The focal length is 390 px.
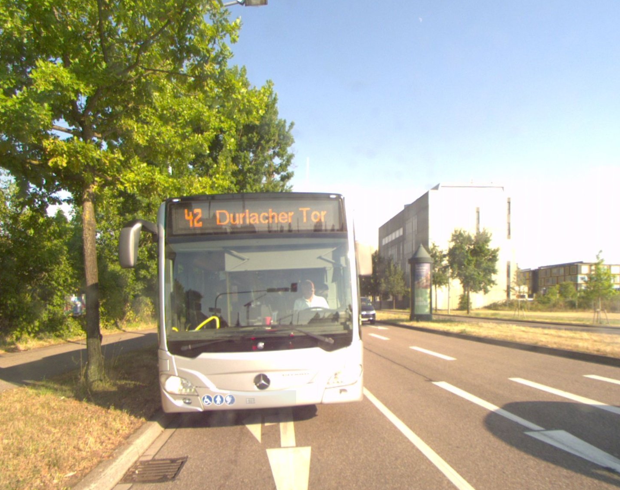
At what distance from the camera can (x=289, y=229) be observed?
486 cm

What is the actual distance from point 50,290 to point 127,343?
3.16 metres

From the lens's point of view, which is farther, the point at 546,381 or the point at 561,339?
the point at 561,339

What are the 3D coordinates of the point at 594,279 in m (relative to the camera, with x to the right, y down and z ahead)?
(20.24, 2.51, 28.17)

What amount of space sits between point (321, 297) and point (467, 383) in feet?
13.1

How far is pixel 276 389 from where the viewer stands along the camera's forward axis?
4.24 meters

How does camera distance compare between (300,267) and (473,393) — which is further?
(473,393)

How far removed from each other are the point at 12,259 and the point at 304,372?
11.5m

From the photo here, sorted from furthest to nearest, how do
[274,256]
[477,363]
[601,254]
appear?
[601,254] > [477,363] > [274,256]

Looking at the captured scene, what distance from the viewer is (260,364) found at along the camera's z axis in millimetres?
4348

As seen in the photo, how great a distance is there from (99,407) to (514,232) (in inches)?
3407

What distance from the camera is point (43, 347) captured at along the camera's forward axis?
1247cm

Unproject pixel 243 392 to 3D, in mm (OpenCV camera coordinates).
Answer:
(-753, 1674, 4270)

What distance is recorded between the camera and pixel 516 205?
265 ft

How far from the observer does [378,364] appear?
33.0 feet

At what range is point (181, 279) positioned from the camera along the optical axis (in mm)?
6203

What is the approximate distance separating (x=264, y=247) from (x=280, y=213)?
0.45 metres

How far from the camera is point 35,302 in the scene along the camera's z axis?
1426 centimetres

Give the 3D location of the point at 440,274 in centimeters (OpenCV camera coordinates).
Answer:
(1842, 427, 5566)

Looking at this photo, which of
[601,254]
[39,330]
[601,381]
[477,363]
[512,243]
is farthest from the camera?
[512,243]

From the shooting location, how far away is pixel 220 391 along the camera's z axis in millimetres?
4282

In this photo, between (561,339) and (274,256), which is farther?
(561,339)

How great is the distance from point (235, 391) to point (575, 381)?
6.93 metres
